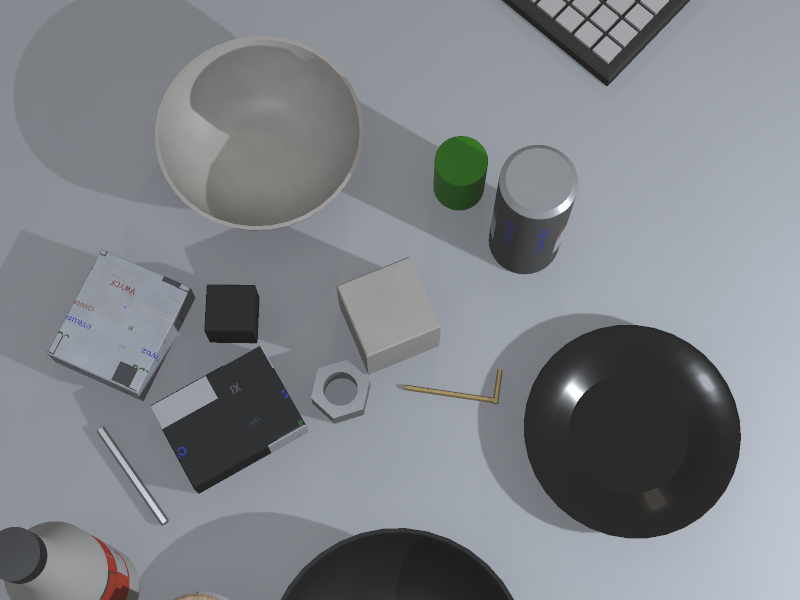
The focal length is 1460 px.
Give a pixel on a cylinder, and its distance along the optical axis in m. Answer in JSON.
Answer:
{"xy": [460, 172], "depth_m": 1.058}

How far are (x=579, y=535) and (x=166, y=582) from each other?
0.295 meters

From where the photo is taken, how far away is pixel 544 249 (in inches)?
40.81

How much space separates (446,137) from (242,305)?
0.211 meters

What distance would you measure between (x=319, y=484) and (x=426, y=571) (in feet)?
0.330

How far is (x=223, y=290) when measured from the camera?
1054mm

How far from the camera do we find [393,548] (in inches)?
39.77

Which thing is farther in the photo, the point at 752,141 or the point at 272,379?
the point at 752,141

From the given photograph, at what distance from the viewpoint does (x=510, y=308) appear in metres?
1.086

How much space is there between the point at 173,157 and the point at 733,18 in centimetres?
45.2

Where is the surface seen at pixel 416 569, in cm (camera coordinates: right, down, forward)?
(1.2, 18.8, 101.8)

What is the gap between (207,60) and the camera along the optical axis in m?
1.094

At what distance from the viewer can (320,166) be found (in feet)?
3.640

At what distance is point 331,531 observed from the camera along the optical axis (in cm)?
104.1

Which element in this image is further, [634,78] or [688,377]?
[634,78]

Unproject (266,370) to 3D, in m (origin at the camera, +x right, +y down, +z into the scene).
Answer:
(-0.096, 0.051, 1.046)

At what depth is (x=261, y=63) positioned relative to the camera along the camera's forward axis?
3.646ft
